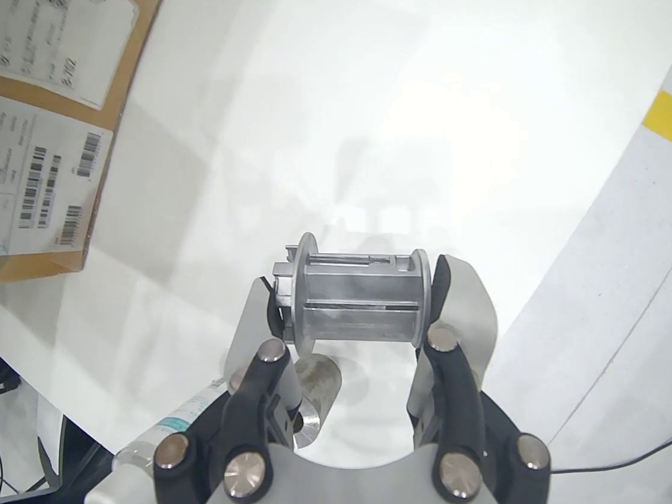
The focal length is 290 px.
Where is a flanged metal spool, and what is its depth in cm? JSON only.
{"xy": [364, 308], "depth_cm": 10.9}
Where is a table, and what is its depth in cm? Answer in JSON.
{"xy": [411, 97], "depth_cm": 16.7}
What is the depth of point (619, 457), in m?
0.720
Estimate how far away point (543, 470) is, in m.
0.065
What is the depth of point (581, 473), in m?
0.747
